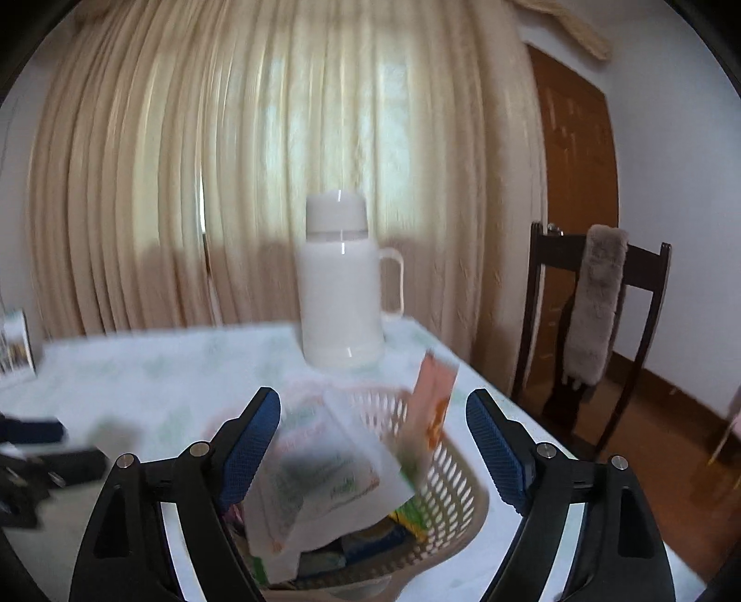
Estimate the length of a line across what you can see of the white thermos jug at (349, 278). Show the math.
Physical size ≈ 24.1 cm
Edge pixels: (349, 191), (351, 367)
Apparent size = √((351 − 349)² + (367 − 191)²) = 176 px
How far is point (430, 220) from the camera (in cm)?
98.1
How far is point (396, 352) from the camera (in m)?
0.449
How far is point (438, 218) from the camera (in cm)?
96.2
